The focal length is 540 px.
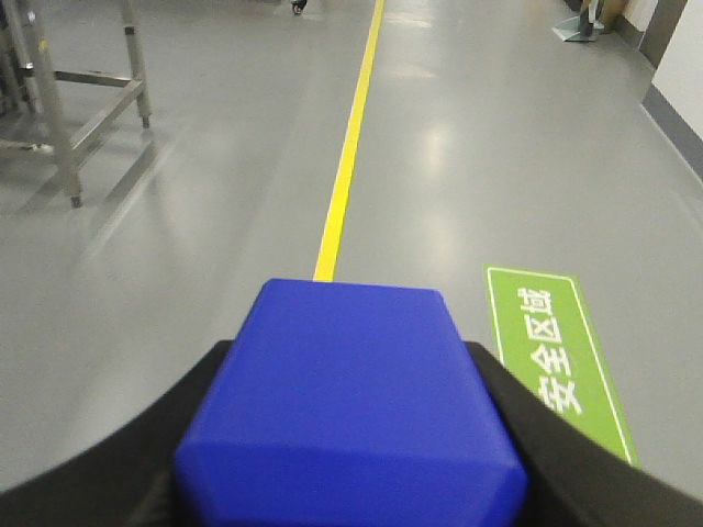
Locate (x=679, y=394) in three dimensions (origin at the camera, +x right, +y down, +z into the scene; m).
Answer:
(0.836, 0.384, 1.394)

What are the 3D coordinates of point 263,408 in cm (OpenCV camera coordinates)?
(-1.4, 2.6, 8.7)

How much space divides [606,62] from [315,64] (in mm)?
1833

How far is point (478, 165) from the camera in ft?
7.305

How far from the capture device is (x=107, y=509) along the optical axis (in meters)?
0.076

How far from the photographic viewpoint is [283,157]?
2123 mm

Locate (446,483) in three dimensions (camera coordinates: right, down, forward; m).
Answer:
(0.013, 0.033, 0.075)

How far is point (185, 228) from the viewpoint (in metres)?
1.725

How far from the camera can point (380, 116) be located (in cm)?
249.2

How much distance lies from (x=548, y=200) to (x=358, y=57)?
4.886 ft

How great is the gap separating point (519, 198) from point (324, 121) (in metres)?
0.902

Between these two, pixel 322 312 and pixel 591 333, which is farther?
pixel 591 333

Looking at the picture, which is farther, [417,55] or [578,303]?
[417,55]

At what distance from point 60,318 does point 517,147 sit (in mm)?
1870

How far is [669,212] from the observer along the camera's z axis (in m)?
2.084

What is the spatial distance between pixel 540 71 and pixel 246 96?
171.3cm

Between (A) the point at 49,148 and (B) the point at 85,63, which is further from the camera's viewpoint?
(B) the point at 85,63

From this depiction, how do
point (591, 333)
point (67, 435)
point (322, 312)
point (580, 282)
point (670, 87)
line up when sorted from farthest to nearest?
1. point (670, 87)
2. point (580, 282)
3. point (591, 333)
4. point (67, 435)
5. point (322, 312)

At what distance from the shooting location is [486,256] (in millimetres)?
1763

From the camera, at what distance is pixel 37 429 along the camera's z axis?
3.787 ft

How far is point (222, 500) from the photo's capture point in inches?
2.83

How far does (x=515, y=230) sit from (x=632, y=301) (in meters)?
0.427

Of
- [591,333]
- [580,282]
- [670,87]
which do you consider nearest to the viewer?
[591,333]
